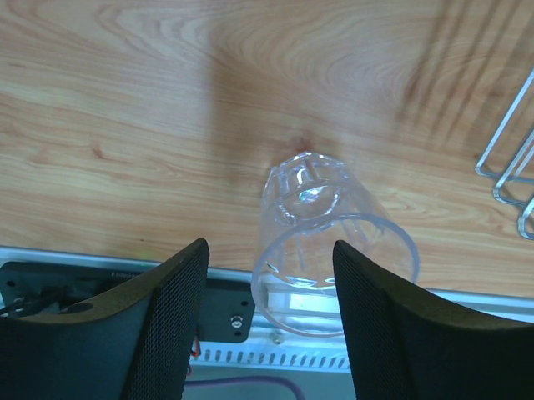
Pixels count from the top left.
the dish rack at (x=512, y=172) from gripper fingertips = 203 mm
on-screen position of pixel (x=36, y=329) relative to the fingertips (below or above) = below
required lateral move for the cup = right
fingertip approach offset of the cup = 45 mm
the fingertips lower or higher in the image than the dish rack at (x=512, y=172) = lower
